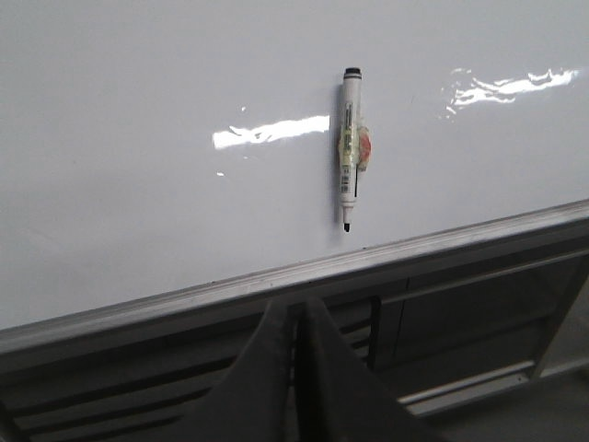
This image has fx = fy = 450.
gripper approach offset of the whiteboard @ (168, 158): 25.7 centimetres.
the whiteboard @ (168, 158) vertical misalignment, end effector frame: Down by 2.3 centimetres.
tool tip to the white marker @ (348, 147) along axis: 26.5 centimetres.
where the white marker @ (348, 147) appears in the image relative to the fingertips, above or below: Above.
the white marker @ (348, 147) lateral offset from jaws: Right by 4.8 centimetres.
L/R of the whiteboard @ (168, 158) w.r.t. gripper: Left.
